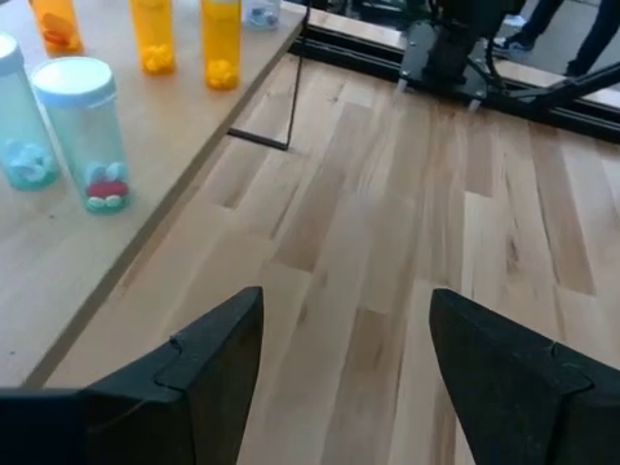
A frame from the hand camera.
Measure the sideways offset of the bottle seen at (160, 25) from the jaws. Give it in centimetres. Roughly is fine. Left 10 cm.
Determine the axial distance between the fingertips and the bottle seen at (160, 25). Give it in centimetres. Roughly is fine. 18 cm.
